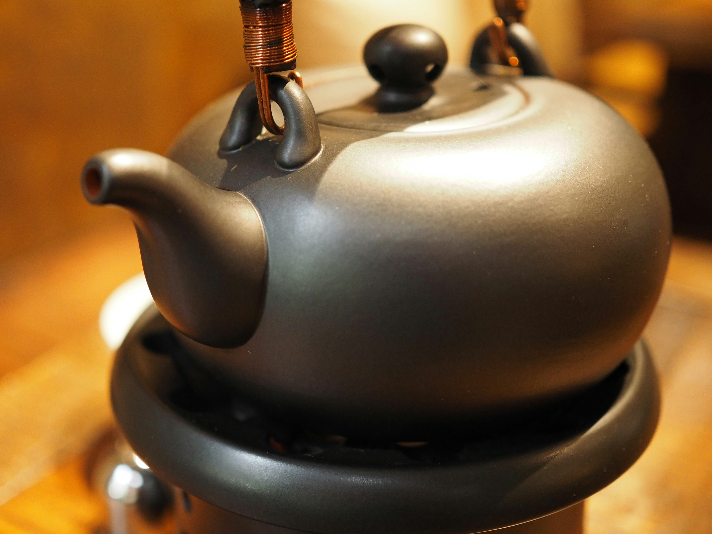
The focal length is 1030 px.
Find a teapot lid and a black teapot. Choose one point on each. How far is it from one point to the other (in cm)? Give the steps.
Teapot lid: at (431, 116), depth ≈ 33.2 cm
Black teapot: at (402, 240), depth ≈ 29.1 cm
Offset across the image ≈ 4.3 cm
Depth offset = 33.2 - 29.1 = 4.1 cm
Total distance = sqrt(offset across the image^2 + depth offset^2) = sqrt(4.3^2 + 4.1^2) = 5.9 cm
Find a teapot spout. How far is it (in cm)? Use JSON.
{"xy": [189, 243], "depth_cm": 29.0}
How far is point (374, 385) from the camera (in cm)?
29.9
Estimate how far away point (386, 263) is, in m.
0.29
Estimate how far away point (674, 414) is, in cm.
49.5
